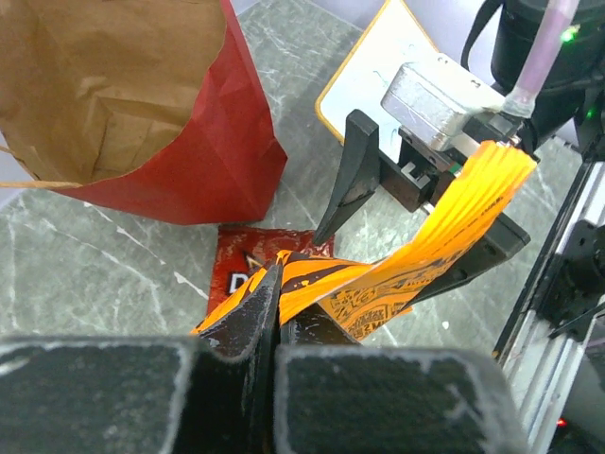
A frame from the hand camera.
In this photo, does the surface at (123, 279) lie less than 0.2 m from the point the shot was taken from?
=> no
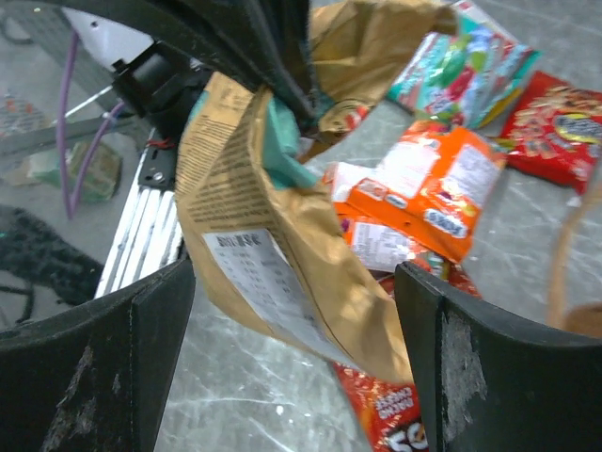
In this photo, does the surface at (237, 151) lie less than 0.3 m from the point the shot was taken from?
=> yes
